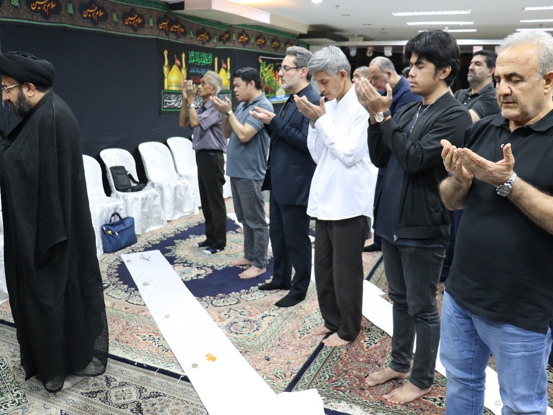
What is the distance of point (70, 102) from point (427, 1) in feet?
16.4

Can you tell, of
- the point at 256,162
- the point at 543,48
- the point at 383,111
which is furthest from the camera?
the point at 256,162

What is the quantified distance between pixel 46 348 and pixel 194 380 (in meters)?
0.75

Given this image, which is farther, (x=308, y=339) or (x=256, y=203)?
(x=256, y=203)

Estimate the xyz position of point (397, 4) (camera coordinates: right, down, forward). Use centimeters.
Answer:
(177, -297, 706)

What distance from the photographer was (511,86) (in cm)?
141

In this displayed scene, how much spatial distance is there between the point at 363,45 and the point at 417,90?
10.1 m

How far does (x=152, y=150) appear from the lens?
6.10 metres

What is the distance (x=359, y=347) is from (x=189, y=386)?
1.03 meters

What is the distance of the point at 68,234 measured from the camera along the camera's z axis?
89.8 inches

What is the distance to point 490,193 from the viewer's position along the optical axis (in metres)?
1.48

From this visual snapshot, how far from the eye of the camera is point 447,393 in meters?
1.72

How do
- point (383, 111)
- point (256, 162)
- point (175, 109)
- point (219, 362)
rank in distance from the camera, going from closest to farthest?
point (383, 111) → point (219, 362) → point (256, 162) → point (175, 109)

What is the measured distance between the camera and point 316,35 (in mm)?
10114

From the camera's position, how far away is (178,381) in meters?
2.50

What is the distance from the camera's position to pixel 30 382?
2483 millimetres

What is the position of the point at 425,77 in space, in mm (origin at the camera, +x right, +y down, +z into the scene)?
(624, -546, 2026)

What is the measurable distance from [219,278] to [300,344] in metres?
1.27

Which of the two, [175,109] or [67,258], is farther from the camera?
[175,109]

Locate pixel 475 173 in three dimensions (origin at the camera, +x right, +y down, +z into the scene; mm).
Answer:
(574, -99, 1397)

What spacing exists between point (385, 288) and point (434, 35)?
7.44 ft

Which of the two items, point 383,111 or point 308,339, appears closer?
point 383,111

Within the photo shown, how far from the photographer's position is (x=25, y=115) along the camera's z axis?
2.29 m
